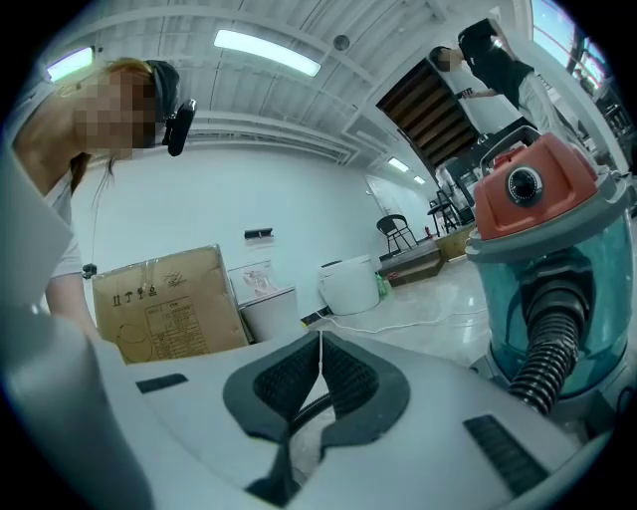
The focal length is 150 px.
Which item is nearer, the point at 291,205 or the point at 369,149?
the point at 291,205

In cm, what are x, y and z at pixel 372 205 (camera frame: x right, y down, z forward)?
(113.2, -109.2, 306.3)

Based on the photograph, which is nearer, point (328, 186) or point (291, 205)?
point (291, 205)

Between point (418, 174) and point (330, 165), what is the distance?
174.85 inches

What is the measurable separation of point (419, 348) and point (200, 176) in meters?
2.38

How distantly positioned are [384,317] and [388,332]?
0.23m

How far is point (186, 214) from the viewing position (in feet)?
3.91

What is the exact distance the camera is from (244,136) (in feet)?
5.67

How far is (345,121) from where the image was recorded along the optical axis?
2170 mm

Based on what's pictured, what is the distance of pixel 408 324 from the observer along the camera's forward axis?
686 mm

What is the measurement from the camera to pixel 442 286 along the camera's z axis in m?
0.93

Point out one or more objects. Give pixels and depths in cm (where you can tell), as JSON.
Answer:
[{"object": "cardboard box", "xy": [169, 298]}, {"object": "white bin", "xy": [350, 283], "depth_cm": 126.9}, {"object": "vacuum cleaner", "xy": [543, 239]}, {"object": "hose", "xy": [543, 364]}]

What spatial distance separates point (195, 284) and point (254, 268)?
30.00 inches

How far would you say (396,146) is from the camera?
309.5 cm

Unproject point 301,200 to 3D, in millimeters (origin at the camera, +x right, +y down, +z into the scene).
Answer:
(-270, -781, 2033)

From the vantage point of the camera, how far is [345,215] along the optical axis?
2.44 m

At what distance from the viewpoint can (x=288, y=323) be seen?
794 millimetres

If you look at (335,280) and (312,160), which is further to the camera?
(312,160)
